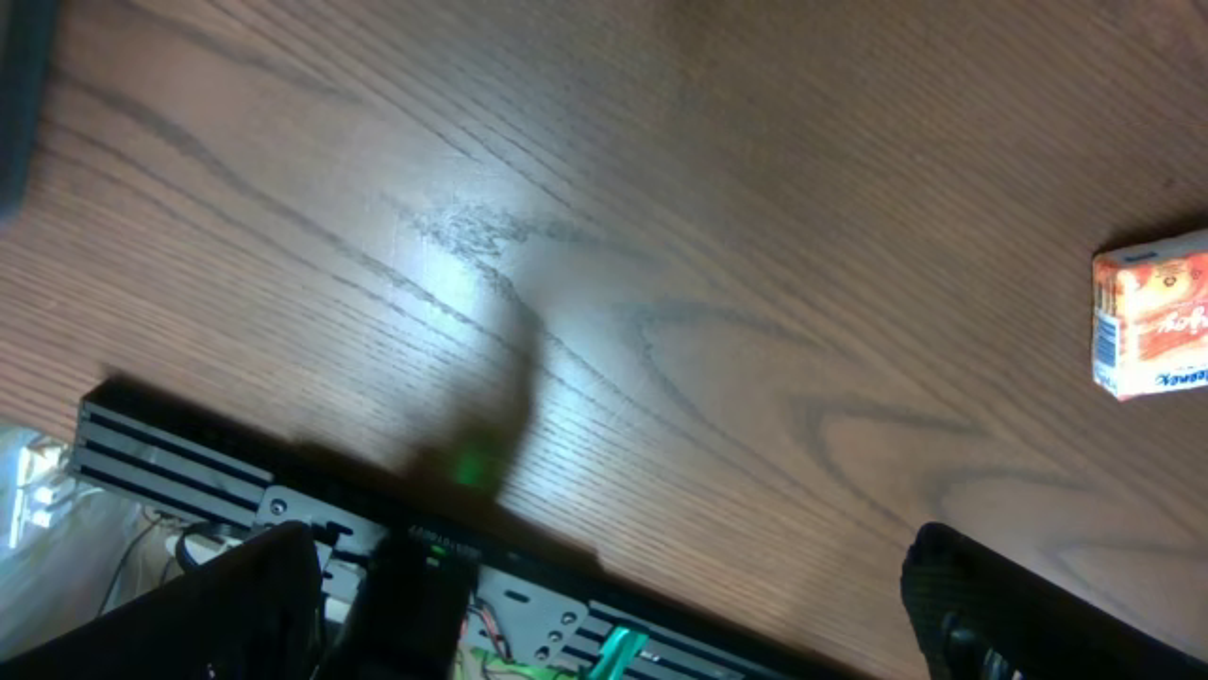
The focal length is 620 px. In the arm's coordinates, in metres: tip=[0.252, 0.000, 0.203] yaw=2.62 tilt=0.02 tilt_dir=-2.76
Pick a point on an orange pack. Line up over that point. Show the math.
Orange pack: pixel (1152, 276)
Spot straight below the gripper: (602, 215)
Error right in the picture ≈ 0.250 m
Error up in the picture ≈ -0.018 m
Picture right, in the arm's axes = (cos(yaw), sin(yaw)) = (cos(2.62), sin(2.62)) = (-0.867, 0.498)
Picture up, in the arm's axes = (-sin(yaw), cos(yaw)) = (-0.498, -0.867)
Move = error right * picture right + error up * picture up = 0.250 * (-0.867, 0.498) + (-0.018) * (-0.498, -0.867) = (-0.208, 0.140) m
Goal = tip + move = (0.252, 0.000) + (-0.208, 0.140) = (0.044, 0.140) m
Distance to move = sqrt((-0.208)^2 + 0.140^2) = 0.251 m
Lined up to begin with (within 0.02 m)? 0.251 >= 0.02, so no
